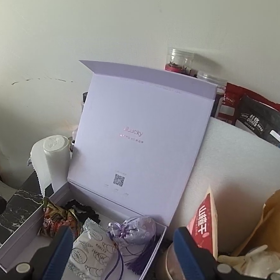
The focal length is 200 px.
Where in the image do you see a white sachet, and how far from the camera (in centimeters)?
(90, 255), 26.1 centimeters

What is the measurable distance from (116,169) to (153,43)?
31.7 centimetres

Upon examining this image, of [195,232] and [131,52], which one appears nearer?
[195,232]

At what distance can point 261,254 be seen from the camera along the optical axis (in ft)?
0.591

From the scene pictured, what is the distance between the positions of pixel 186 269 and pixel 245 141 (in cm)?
23.4

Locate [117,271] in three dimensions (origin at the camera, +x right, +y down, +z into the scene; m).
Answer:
(-0.036, 0.224, 0.280)

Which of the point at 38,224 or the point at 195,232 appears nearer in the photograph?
the point at 195,232

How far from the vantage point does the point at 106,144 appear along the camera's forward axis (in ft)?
1.151

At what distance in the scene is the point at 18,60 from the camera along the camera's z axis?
522 mm

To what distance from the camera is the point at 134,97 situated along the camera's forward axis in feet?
1.095

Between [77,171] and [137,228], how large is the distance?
0.166 m

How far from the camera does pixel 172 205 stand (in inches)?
12.31

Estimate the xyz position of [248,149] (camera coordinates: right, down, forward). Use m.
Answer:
(0.161, 0.006, 0.260)

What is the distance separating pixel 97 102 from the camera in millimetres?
357

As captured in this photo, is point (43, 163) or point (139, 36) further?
point (139, 36)

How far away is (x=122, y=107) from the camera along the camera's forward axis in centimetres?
34.1

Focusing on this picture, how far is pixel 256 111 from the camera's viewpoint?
34.6 cm

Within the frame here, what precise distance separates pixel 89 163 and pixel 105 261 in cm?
18.3
